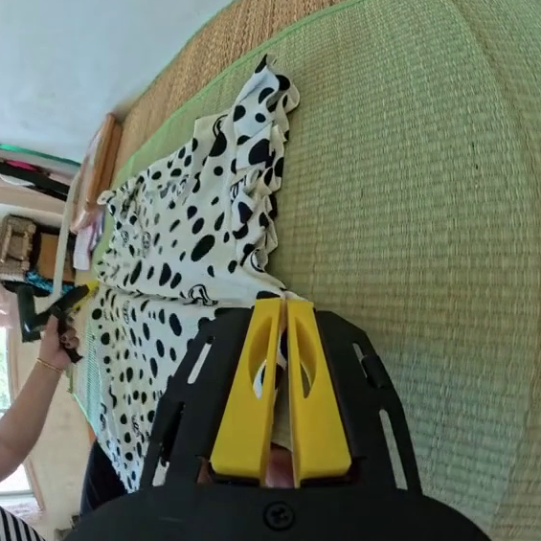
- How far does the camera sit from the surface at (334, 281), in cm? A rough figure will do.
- About 16 centimeters.
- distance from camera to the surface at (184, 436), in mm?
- About 59 millimeters.
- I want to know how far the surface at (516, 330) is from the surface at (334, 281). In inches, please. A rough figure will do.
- About 4 inches.
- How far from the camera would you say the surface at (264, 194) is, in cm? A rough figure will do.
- About 21 centimeters.
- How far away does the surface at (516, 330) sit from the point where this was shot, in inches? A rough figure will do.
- About 3 inches.
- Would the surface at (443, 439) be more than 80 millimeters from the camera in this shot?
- Yes.
